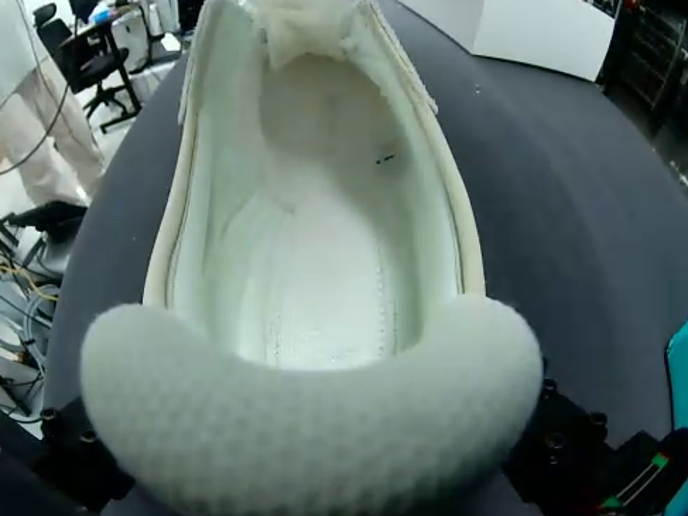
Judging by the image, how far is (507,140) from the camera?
208 mm

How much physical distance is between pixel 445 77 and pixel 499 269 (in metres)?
0.227

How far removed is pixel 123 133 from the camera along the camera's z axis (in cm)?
139.2

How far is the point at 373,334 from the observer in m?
0.124

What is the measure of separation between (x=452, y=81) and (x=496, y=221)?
186 mm

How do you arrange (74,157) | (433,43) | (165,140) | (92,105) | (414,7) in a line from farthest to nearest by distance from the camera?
(92,105) → (74,157) → (414,7) → (433,43) → (165,140)

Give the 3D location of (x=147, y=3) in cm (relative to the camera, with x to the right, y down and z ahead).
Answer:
(-123.8, -157.9, 105.0)

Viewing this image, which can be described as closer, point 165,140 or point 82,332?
point 82,332

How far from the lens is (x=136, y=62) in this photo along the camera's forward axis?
1239 mm

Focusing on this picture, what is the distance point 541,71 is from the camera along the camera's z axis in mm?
316

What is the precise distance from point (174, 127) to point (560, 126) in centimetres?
37.9

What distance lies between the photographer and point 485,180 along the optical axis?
0.182 meters

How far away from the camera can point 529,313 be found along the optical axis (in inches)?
5.33

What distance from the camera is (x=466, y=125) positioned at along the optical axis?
0.704 ft

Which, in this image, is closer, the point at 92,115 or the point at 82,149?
the point at 82,149

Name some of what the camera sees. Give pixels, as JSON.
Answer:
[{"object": "shoe", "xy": [310, 416]}]

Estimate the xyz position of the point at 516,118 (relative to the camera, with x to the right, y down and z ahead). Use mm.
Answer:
(169, -128, 230)

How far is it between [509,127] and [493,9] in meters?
0.202
